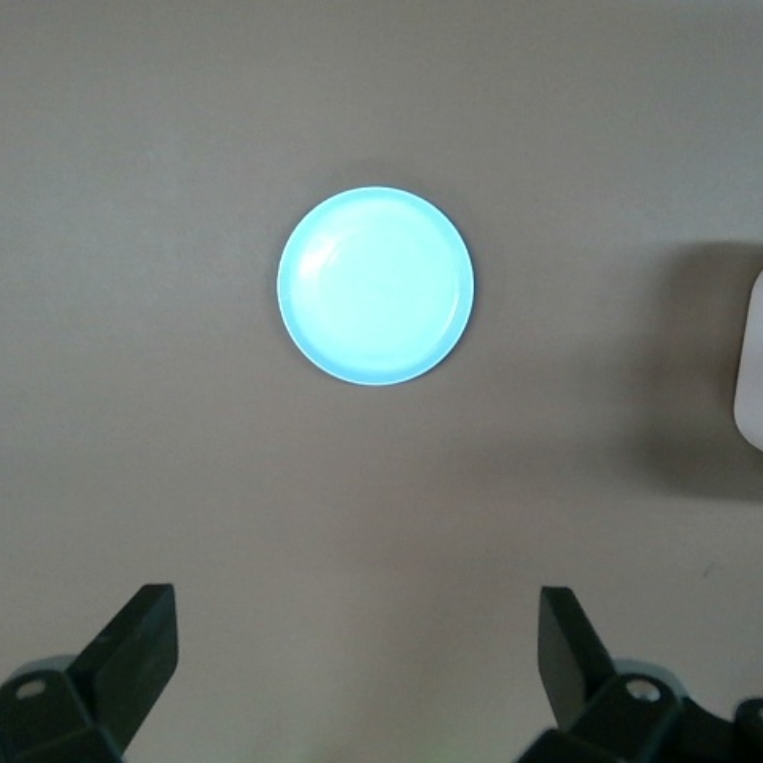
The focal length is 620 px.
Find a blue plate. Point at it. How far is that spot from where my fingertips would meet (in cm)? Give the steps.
Where the fingertips would meet: at (357, 621), depth ~ 16.4 cm
Blue plate: at (375, 271), depth ~ 59.0 cm
Forward = object depth - fingertip depth = 59.0 - 16.4 = 42.6 cm
Right of the fingertips ~ -0.9 cm
Down from the fingertips ~ -17.5 cm
Distance = sqrt(forward**2 + right**2 + down**2) = sqrt(42.6**2 + (-0.9)**2 + (-17.5)**2) = 46.1 cm
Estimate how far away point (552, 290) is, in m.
0.600
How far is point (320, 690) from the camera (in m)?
0.665
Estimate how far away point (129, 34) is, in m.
0.566
